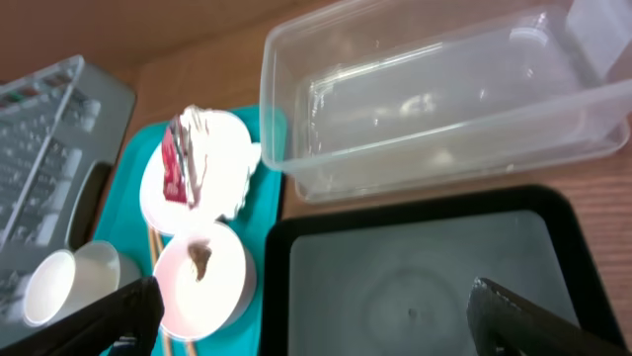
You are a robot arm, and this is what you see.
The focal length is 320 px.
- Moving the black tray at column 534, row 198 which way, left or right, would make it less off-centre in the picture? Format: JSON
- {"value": "left"}
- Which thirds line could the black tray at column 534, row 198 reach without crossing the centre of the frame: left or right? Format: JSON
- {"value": "right"}
